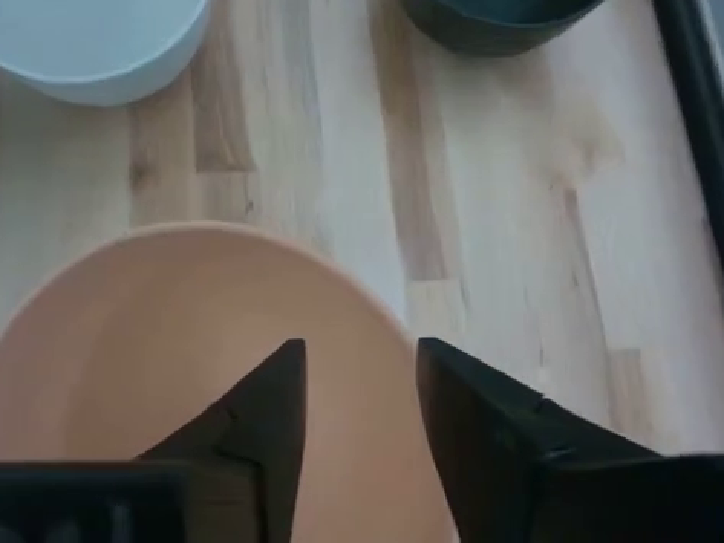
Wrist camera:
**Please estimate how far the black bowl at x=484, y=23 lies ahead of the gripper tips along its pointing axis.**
23.5 cm.

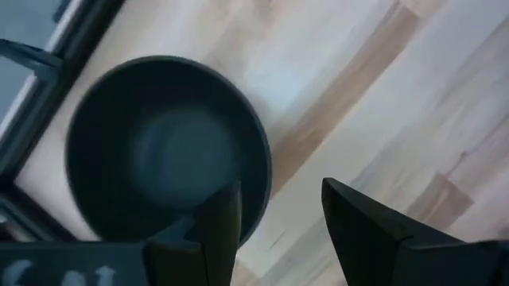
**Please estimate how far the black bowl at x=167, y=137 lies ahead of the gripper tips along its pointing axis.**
13.3 cm.

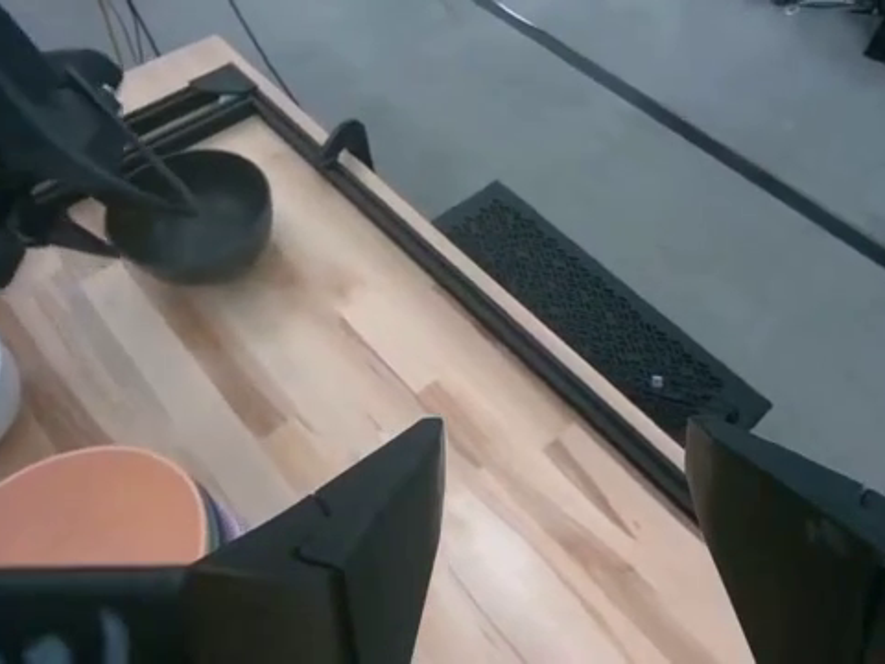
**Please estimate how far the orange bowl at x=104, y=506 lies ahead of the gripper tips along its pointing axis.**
20.8 cm.

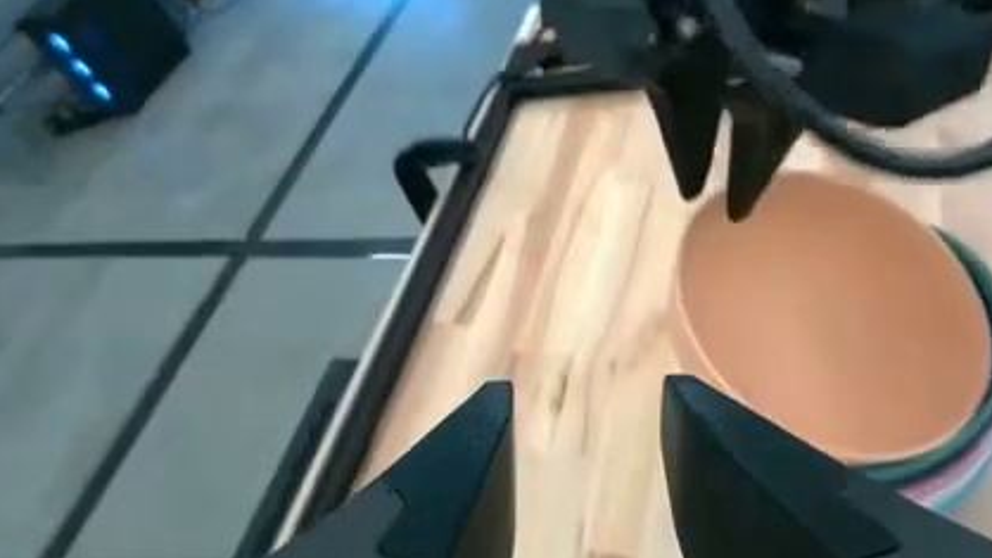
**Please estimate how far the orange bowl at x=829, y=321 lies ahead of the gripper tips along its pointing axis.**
26.7 cm.

